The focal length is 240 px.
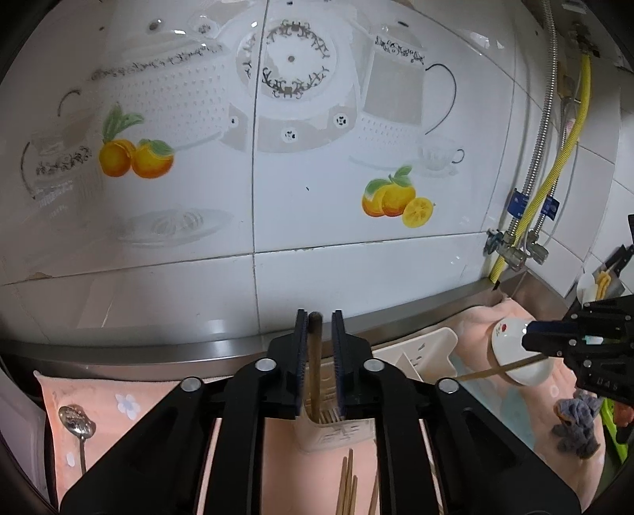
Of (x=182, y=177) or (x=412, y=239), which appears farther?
(x=412, y=239)

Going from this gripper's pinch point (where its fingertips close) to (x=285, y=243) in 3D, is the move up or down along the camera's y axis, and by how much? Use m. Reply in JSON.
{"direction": "up", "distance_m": 0.046}

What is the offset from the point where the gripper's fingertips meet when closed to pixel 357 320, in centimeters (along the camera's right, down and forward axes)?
(4.9, 4.7, 17.3)

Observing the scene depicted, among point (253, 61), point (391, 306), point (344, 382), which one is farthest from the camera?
point (391, 306)

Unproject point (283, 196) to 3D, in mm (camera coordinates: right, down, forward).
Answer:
(-29, -48, 192)

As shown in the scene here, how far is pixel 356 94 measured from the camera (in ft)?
0.531

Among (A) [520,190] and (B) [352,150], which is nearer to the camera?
(B) [352,150]

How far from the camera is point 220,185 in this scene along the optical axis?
0.551 feet

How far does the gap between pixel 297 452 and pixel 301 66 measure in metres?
0.399

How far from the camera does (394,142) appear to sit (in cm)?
19.6

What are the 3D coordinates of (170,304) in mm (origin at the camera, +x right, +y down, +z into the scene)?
(-147, 47, 205)

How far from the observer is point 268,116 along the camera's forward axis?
15.2 cm

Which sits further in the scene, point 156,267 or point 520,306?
point 520,306

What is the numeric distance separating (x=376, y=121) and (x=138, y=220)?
21.3 cm

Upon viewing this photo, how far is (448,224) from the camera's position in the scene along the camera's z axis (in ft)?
0.924

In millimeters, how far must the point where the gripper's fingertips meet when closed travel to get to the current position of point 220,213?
115

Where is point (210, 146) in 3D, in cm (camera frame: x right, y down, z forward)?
(-7.7, -7.8, 14.9)

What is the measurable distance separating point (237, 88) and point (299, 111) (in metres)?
0.049

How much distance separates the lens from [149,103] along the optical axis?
0.113 m

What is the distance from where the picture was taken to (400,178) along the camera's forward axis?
0.219 m

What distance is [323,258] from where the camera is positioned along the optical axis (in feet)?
0.791

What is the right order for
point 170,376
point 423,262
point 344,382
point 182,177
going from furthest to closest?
point 423,262
point 170,376
point 182,177
point 344,382

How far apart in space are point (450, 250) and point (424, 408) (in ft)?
0.988

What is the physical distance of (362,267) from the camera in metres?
0.266

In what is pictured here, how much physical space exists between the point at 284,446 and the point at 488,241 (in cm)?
43.9

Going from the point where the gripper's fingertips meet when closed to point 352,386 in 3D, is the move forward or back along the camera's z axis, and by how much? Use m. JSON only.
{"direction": "back", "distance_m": 0.059}

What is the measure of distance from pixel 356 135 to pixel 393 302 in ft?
0.745
